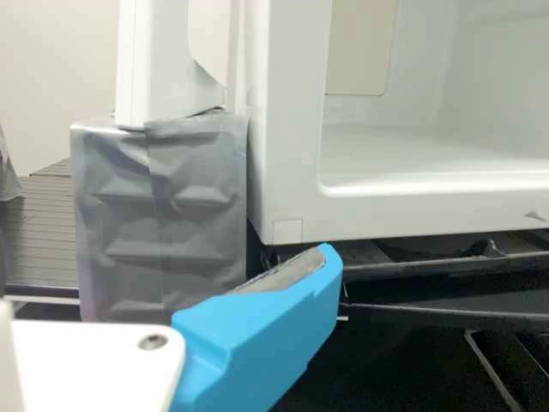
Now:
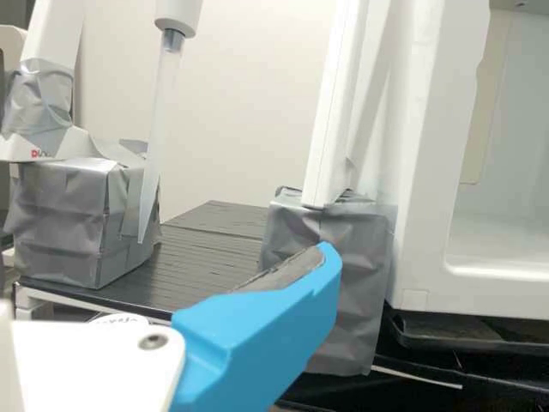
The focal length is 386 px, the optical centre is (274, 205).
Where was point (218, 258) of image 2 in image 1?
hidden
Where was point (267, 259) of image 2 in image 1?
[85, 205]
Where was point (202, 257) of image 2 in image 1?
[69, 207]
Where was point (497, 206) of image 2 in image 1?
[402, 118]
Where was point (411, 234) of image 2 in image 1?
[275, 154]
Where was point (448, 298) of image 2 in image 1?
[326, 224]
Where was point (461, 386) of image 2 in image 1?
[347, 318]
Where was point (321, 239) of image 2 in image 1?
[152, 171]
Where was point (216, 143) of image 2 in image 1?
[106, 73]
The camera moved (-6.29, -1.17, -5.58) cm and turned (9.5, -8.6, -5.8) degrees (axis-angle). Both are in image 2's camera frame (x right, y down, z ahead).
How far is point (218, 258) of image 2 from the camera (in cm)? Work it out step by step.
In image 1: hidden, so can't triangulate
Depth ≈ 48.2 cm
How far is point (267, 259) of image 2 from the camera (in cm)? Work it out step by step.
In image 1: (85, 205)
Lens distortion: small
Without the rotation = (85, 205) rotated by (-9.5, 8.6, 5.8) degrees = (149, 252)
Parallax in x = 149 - 267 = -118 px
Pixels from centre = 149 - 274 = -125 px
Depth = (focal length · move right - pixels from centre · move ahead) / parallax = (386 · (-6.29) - (-125) · (-5.58)) / (-118) = (-2427.94 - 697.5) / (-118) = -3125.44 / (-118) = 26.5 cm
